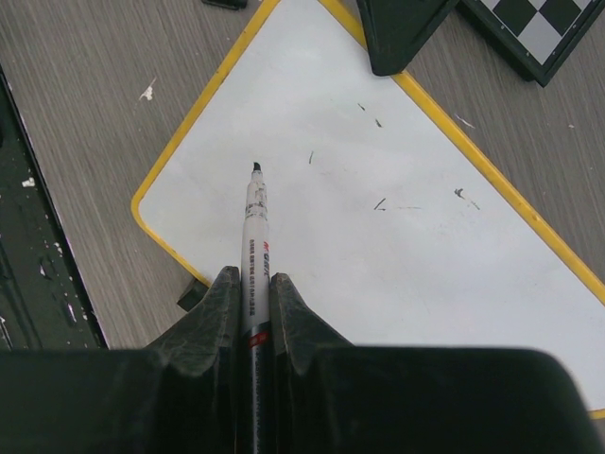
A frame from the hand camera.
i need the depth for pixel (26,205)
Give it in mm.
299 mm
Compute the depth difference, pixel (544,216) minus pixel (230,248). Give it in mm.
149 mm
Distance between pixel (212,72) and pixel (141,210) please
Give it in mm.
135 mm
Is pixel (141,210) farther from the camera than pixel (435,169), or is it the other way around?
pixel (141,210)
